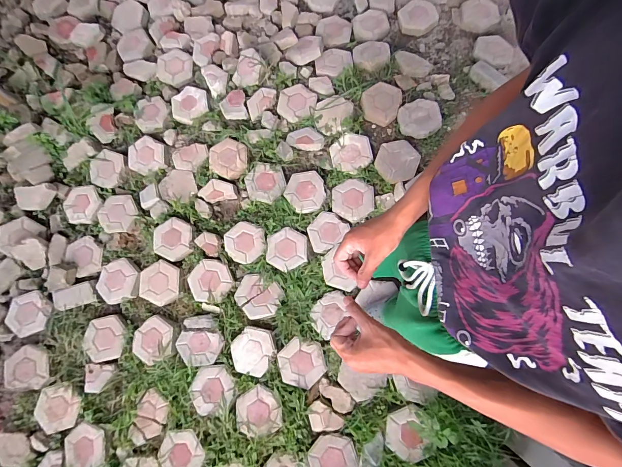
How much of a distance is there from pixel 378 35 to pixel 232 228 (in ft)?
4.44

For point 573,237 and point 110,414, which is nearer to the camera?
point 573,237

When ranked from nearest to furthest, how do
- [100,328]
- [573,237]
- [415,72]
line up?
[573,237] < [100,328] < [415,72]

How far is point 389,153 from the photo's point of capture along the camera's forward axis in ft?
5.16

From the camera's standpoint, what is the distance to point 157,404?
4.693ft

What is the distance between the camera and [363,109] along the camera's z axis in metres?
1.65

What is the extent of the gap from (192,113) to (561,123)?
5.924 feet

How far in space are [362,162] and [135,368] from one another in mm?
1430

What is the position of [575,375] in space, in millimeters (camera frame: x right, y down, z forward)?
(193, 104, 239)

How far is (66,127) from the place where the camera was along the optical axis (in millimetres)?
1727

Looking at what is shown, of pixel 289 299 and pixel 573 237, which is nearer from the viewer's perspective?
pixel 573 237

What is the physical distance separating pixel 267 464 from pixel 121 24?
2.40 m

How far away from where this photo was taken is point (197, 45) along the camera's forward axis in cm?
181.0

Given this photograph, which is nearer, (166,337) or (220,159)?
(166,337)

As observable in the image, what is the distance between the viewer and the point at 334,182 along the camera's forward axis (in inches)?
63.86

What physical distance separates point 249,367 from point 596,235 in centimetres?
144.3

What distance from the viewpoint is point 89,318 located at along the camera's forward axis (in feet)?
5.09

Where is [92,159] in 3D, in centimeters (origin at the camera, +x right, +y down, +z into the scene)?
(-113.6, -38.2, 170.3)

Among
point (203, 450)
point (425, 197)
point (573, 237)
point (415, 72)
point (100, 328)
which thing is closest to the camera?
point (573, 237)

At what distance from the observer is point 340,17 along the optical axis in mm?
1889

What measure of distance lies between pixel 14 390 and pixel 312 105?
1914 mm

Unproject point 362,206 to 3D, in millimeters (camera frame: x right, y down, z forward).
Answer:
(245, -127, 1552)

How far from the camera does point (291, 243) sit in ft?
5.14
